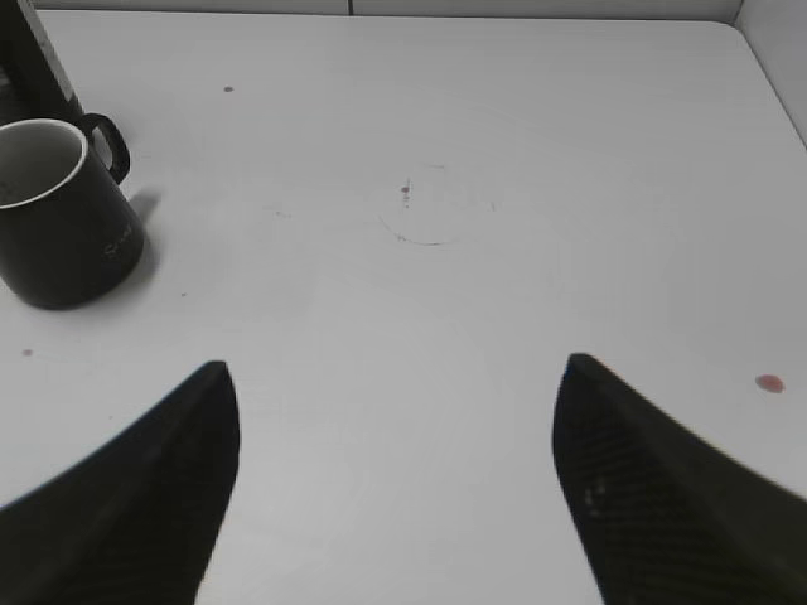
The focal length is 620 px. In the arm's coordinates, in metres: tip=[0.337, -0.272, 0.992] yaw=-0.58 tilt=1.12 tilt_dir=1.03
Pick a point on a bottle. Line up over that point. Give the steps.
Bottle: pixel (34, 85)
Going straight down, the gripper lands: below the image
Error right in the image ~ -0.261 m
Error up in the image ~ 0.333 m
Image right, in the arm's axes = (cos(yaw), sin(yaw)) = (cos(-0.58), sin(-0.58)) = (0.836, -0.548)
Image up, in the arm's axes = (-sin(yaw), cos(yaw)) = (0.548, 0.836)
Move = error right * image right + error up * image up = -0.261 * (0.836, -0.548) + 0.333 * (0.548, 0.836) = (-0.036, 0.421) m
New position = tip + move = (0.337, -0.272) + (-0.036, 0.421) = (0.301, 0.149) m
Length of the move = sqrt((-0.036)**2 + 0.421**2) = 0.423 m
Lined up before moving (within 0.02 m)? 0.423 >= 0.02, so no
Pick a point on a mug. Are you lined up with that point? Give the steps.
Mug: pixel (71, 232)
Going straight down, the gripper lands: below the image
Error right in the image ~ -0.196 m
Error up in the image ~ 0.197 m
Image right, in the arm's axes = (cos(yaw), sin(yaw)) = (cos(-0.58), sin(-0.58)) = (0.836, -0.548)
Image up, in the arm's axes = (-sin(yaw), cos(yaw)) = (0.548, 0.836)
Move = error right * image right + error up * image up = -0.196 * (0.836, -0.548) + 0.197 * (0.548, 0.836) = (-0.056, 0.272) m
New position = tip + move = (0.337, -0.272) + (-0.056, 0.272) = (0.281, 0.000) m
Length of the move = sqrt((-0.056)**2 + 0.272**2) = 0.278 m
Lined up (within 0.02 m)? 0.278 >= 0.02, so no
